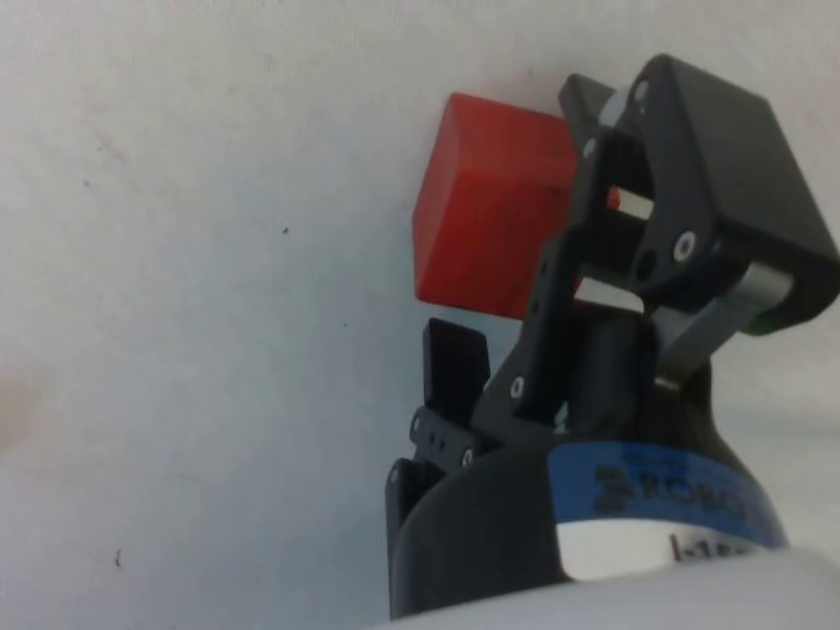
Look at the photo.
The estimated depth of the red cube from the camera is 22.2 cm.
